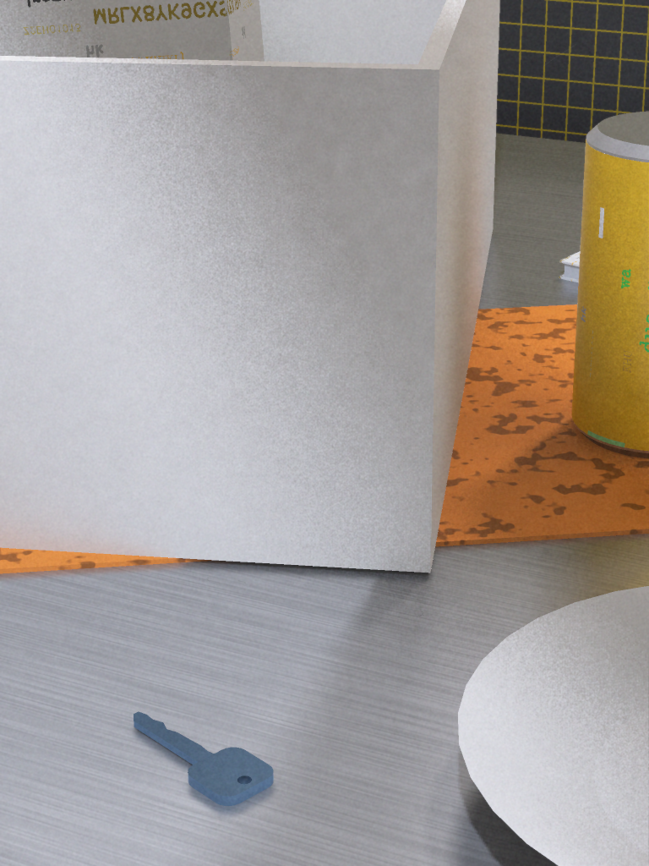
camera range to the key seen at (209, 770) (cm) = 49
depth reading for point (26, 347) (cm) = 58
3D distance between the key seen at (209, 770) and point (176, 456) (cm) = 14
